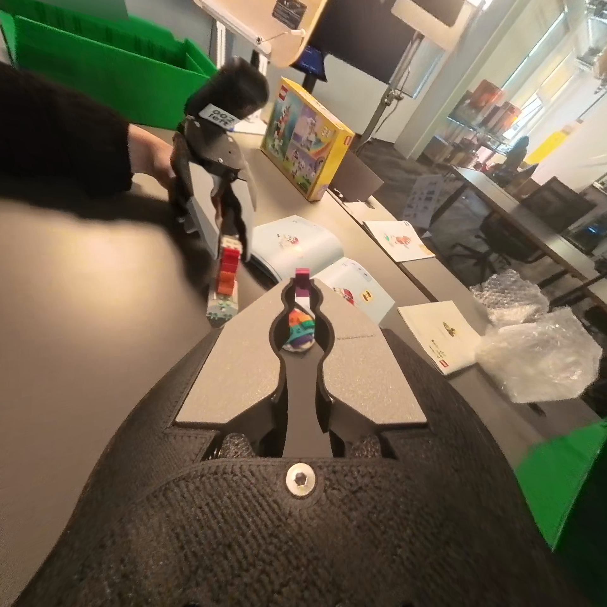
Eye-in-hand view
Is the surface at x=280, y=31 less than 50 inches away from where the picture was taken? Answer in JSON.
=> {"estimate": true}
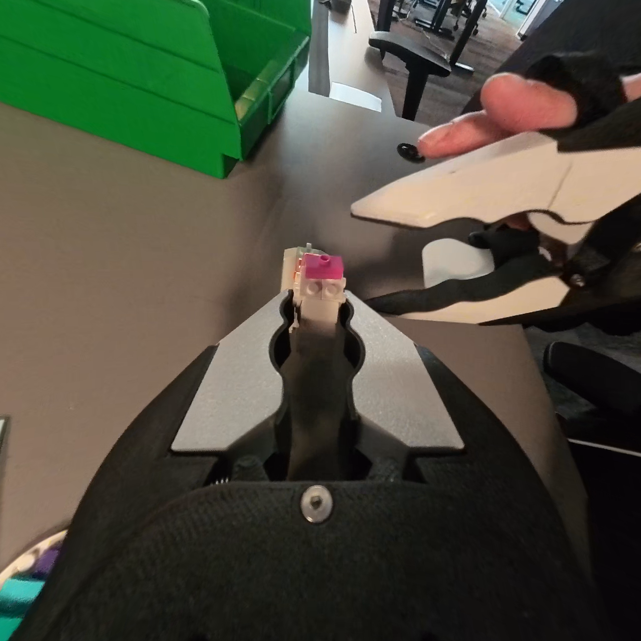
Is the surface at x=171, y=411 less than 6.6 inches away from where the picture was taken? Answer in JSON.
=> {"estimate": true}
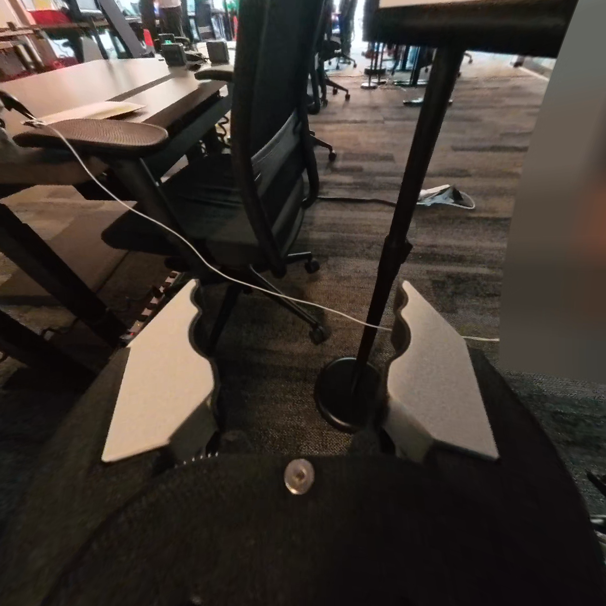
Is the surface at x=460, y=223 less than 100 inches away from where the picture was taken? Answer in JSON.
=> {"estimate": true}
